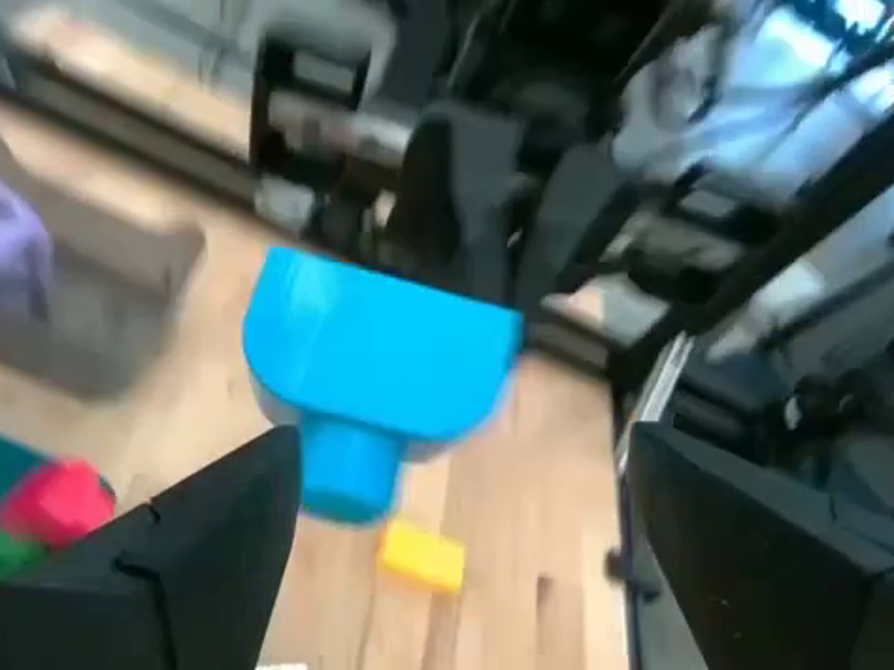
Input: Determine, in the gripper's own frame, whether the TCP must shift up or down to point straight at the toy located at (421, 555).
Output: down
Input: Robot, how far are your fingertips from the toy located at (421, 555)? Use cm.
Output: 37.3 cm
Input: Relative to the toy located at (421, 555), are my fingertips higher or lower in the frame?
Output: higher
